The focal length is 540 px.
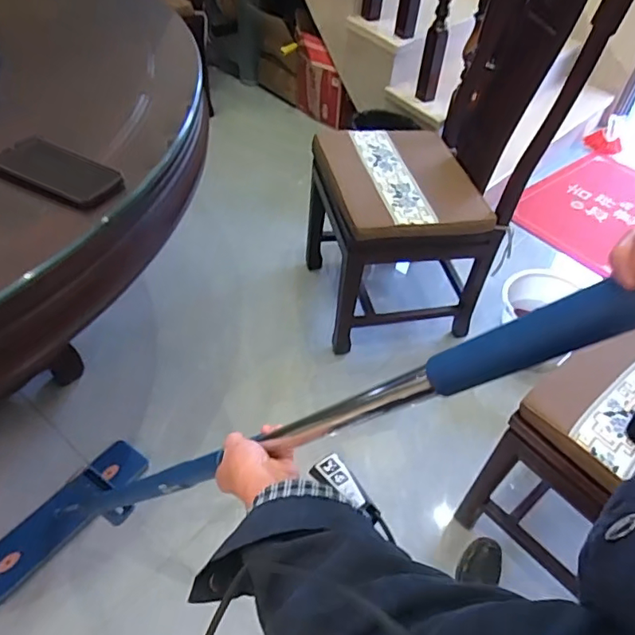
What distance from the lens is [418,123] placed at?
7.138ft

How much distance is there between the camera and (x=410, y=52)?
2.185 m

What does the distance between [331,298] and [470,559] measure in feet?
3.154

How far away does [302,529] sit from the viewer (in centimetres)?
39.0

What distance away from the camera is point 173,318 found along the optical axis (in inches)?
65.31

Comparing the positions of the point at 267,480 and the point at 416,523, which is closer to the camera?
the point at 267,480

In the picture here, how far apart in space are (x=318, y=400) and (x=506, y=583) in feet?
2.252

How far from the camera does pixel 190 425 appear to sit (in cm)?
147.3

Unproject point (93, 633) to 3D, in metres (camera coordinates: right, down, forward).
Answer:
(-0.439, 0.628, 1.075)

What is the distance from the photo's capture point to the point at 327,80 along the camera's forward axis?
2.428 metres

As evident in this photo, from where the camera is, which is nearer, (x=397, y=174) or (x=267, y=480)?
(x=267, y=480)

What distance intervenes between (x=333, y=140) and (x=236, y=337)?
0.639 m

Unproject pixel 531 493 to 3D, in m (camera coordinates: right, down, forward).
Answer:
(0.479, 0.393, 1.154)

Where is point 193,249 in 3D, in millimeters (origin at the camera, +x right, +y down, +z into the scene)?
(-397, -215, 1808)

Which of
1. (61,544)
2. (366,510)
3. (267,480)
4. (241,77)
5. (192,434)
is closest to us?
(366,510)

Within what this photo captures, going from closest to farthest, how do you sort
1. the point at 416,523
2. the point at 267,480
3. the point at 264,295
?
the point at 267,480 → the point at 416,523 → the point at 264,295

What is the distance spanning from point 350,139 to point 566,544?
1.204 meters

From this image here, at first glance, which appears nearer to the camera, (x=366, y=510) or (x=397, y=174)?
(x=366, y=510)

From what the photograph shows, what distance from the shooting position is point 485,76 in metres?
1.611

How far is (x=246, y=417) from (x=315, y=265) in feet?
2.042

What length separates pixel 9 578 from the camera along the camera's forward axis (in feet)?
3.713

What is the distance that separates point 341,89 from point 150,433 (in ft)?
5.653

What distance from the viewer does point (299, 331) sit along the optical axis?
169.6cm
